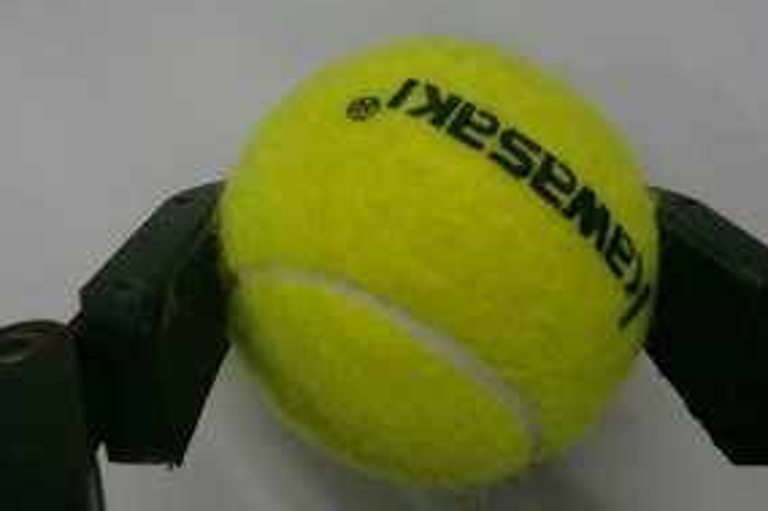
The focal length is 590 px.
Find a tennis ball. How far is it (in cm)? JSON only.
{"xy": [439, 228], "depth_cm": 6.6}
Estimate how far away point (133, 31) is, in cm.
14.9
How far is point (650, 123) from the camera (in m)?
0.136
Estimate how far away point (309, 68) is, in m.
0.143
